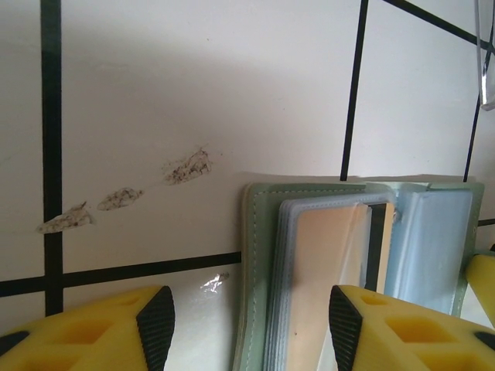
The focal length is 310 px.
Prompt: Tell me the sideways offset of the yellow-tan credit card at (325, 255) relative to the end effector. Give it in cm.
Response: right by 2.7 cm

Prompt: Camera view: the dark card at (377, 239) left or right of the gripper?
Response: right

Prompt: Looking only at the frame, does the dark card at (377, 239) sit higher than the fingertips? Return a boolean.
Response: true

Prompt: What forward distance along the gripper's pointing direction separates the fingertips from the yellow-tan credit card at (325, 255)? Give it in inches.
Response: 0.8 in

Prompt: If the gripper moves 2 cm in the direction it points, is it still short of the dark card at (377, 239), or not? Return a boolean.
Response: true

